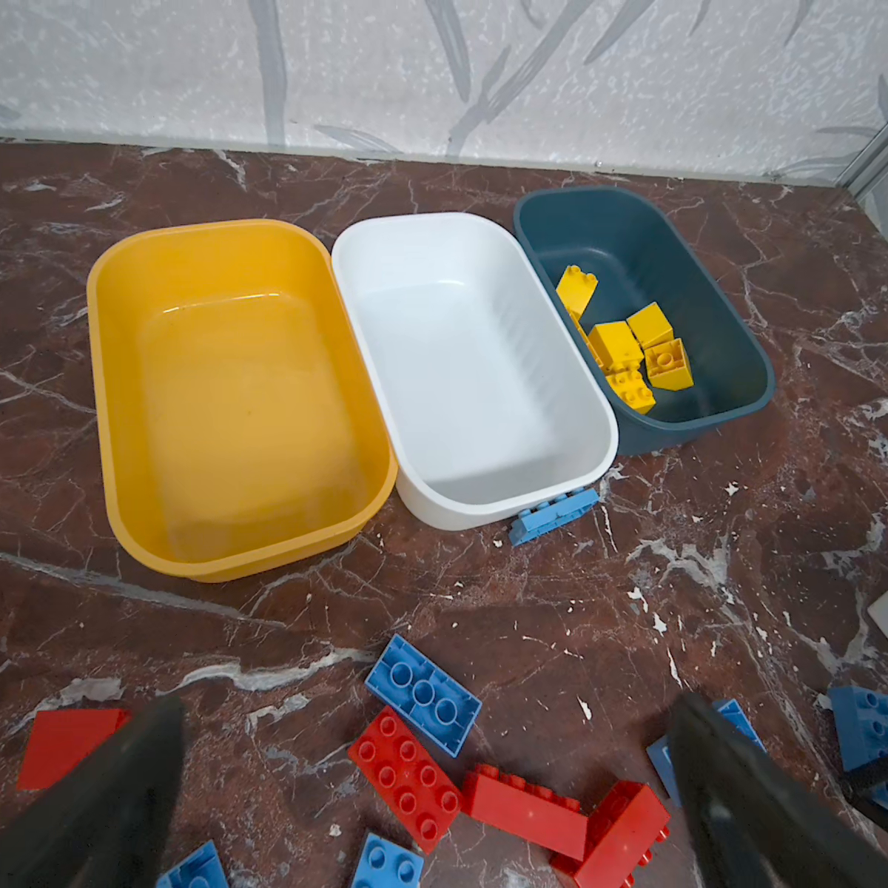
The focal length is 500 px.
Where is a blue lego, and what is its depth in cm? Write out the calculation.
Location: (435, 704)
Opposite edges: (379, 660), (468, 731)
Size in pixels = √((468 - 379)² + (731 - 660)²) = 114 px
Actual size ≈ 6.4 cm
Distance = focal length · actual size / size in pixels = 500 · 6.4 / 114 = 28.1 cm
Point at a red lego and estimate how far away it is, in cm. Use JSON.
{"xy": [391, 756], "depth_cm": 27.7}
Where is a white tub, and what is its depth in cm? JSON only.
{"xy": [504, 433], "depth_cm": 40.6}
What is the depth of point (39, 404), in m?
0.354
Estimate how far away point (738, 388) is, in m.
0.424
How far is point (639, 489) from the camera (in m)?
0.409
